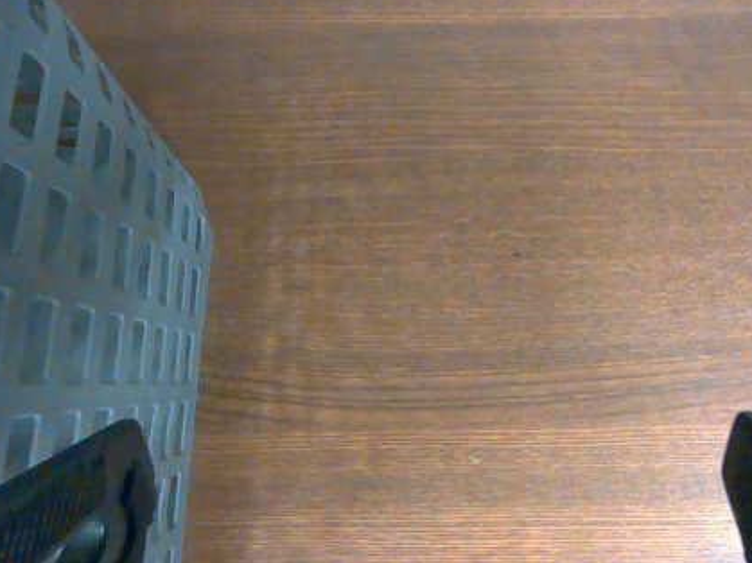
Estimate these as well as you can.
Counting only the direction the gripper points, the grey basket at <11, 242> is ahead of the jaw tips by 8.2 cm.
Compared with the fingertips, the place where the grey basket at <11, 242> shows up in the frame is higher.
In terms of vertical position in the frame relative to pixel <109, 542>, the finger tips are further up.
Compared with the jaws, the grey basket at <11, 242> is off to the left.
